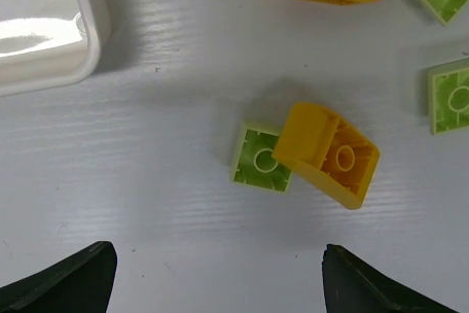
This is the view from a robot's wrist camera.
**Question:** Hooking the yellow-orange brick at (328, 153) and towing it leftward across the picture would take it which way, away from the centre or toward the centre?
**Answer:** toward the centre

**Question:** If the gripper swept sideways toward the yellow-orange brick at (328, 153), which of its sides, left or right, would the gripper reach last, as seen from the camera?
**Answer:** right

